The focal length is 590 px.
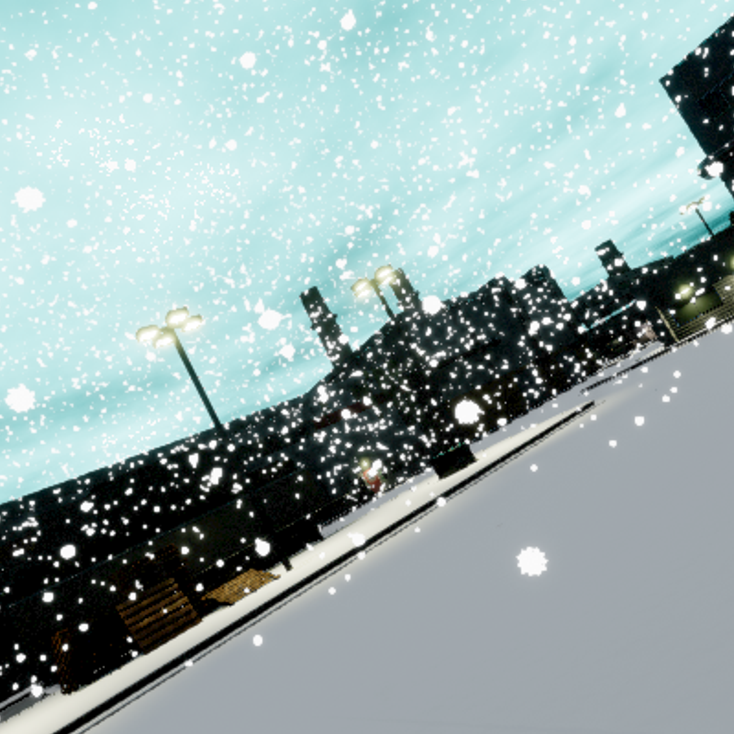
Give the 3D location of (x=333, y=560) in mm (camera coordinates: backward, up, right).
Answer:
(-15869, -5441, -950)

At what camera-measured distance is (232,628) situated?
1361cm

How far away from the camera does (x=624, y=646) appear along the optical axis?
386 centimetres

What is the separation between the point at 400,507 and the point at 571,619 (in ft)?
58.8

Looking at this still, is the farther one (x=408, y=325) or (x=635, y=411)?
(x=408, y=325)

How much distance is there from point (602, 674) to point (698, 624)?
2.25 feet

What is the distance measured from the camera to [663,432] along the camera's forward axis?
1126 cm

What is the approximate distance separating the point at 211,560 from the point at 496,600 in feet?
76.9

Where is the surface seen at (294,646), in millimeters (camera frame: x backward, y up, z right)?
(-8973, -4490, -1157)

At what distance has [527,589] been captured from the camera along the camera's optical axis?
605cm

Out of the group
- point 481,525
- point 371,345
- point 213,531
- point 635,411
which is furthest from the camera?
point 371,345

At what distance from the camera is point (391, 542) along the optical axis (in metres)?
15.6

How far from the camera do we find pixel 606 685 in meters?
3.49

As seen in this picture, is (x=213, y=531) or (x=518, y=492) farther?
(x=213, y=531)

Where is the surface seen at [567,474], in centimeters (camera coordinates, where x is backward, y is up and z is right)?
(-1200, -227, 412)

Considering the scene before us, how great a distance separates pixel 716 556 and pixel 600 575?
111 centimetres

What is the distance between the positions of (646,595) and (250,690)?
5615mm

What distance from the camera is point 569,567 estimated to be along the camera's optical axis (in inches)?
238

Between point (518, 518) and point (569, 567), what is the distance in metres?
4.12

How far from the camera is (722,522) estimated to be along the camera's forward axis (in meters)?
5.23

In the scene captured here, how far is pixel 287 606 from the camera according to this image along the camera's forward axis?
1375 centimetres

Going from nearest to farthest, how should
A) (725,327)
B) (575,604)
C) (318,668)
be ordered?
(575,604) < (318,668) < (725,327)

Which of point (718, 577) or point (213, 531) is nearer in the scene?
point (718, 577)
